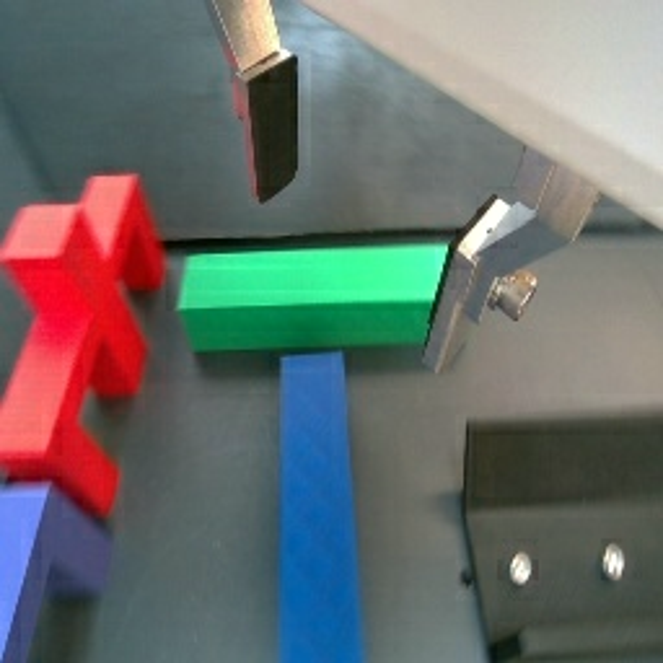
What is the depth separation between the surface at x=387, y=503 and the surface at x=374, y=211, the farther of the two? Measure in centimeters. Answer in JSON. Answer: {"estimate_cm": 9.1}
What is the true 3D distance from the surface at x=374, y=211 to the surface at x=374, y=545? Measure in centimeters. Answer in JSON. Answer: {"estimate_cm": 19.5}
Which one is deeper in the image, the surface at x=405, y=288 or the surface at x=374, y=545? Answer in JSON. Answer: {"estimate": "surface at x=405, y=288"}
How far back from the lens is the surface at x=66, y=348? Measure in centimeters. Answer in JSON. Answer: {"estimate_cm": 21.2}
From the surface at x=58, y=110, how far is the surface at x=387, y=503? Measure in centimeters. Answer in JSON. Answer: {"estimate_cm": 33.1}
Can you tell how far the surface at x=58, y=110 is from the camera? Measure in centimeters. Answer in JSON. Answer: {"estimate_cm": 31.5}
